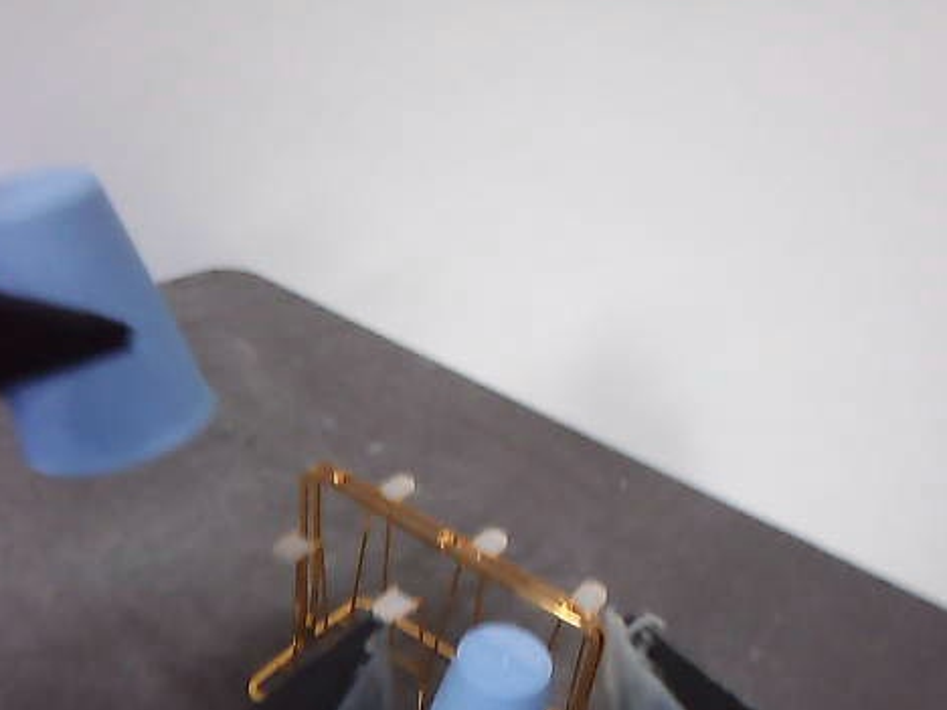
Query: What move in the plane perpendicular to the gripper's axis makes the tool tip face the blue cup at (43,235) head-on?
A: right by 181 millimeters and up by 27 millimeters
B: right by 181 millimeters and down by 27 millimeters
C: left by 181 millimeters and down by 27 millimeters
D: left by 181 millimeters and up by 27 millimeters
Result: D
Query: What's the along-axis gap between the gripper tips and the blue cup at (43,235)?
A: 165 millimeters
B: 246 millimeters
Result: B
